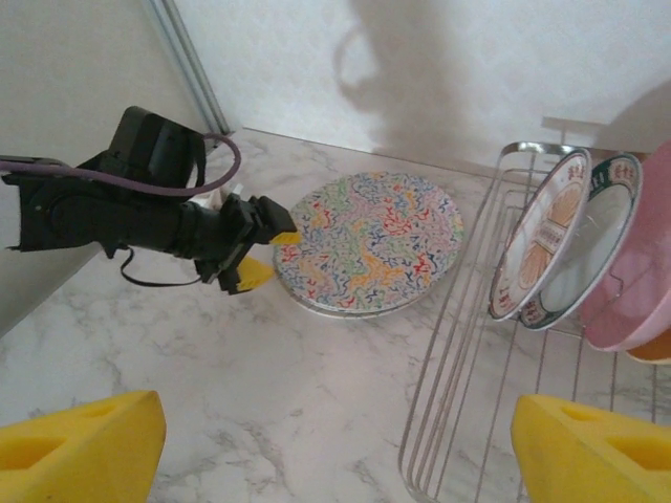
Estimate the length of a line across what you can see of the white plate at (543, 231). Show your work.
True span ≈ 17.1 cm
Edges: (497, 319), (586, 151)
Span in the image = √((586 - 497)² + (319 - 151)²) = 190 px
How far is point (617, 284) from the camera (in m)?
0.354
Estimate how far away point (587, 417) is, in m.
0.078
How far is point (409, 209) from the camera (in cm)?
58.0
